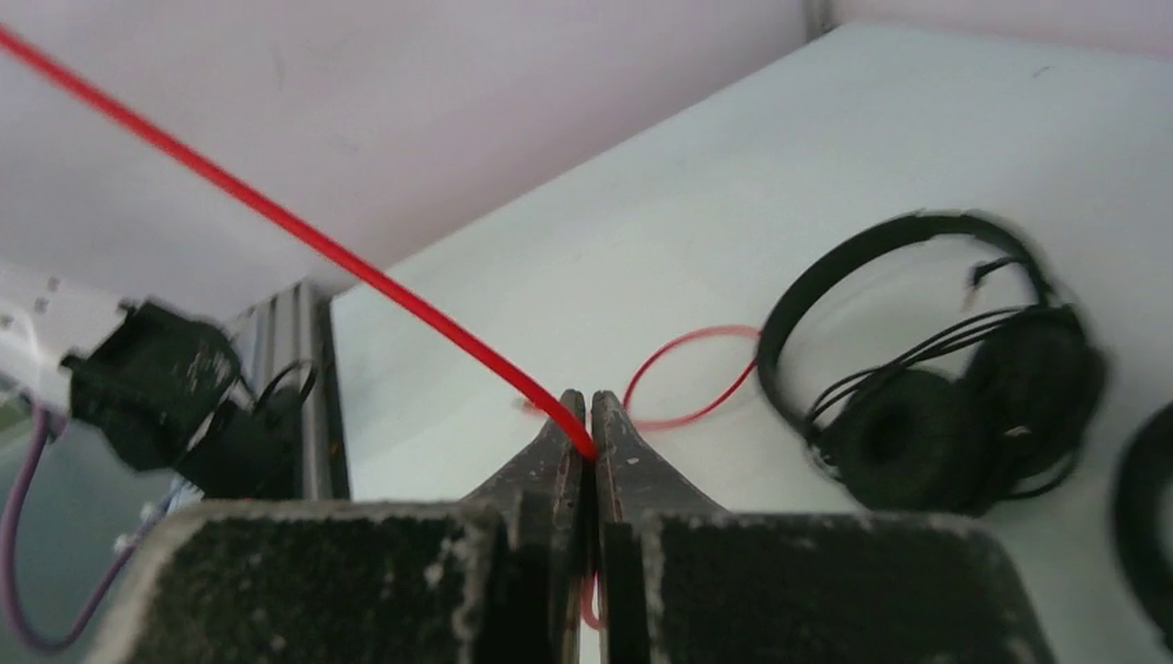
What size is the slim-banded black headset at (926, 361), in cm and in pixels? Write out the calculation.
Actual size ≈ 16.7 cm
Endpoints: (839, 246), (1028, 497)
Size in pixels = √((1028 - 839)² + (497 - 246)²) = 314 px
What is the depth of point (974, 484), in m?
0.23
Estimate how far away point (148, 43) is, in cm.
54.0
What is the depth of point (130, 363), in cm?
35.4
